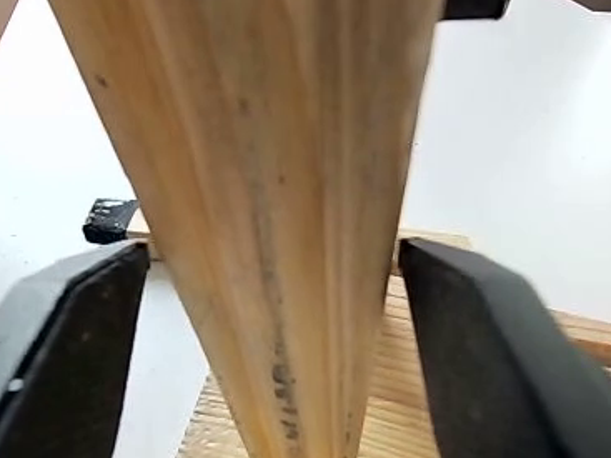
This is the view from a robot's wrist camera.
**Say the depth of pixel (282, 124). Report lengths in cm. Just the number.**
6.4

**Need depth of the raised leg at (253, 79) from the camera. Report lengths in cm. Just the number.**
5.9

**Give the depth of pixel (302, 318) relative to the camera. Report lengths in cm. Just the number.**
9.6

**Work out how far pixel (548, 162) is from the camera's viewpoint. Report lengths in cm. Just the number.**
41.4

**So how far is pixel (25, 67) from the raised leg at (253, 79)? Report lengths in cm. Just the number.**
49.0

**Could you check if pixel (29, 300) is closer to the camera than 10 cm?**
Yes

